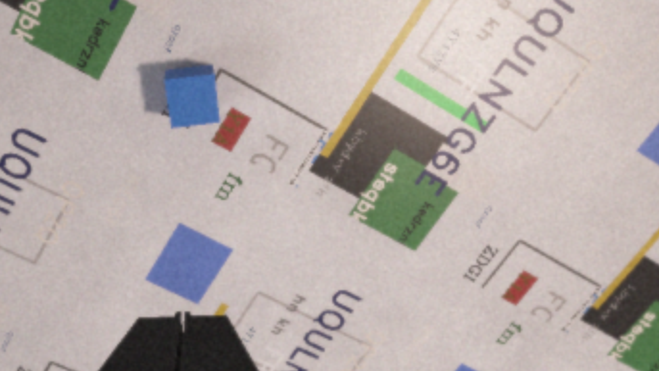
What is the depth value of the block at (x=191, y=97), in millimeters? Roughly 267 mm from the viewpoint.
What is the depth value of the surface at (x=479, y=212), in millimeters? Roughly 342 mm from the viewpoint.
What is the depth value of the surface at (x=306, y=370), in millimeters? Roughly 358 mm from the viewpoint.
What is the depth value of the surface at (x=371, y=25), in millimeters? Roughly 294 mm from the viewpoint.
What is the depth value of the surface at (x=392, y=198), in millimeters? Roughly 329 mm from the viewpoint.
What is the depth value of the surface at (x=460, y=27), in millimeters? Roughly 304 mm from the viewpoint.
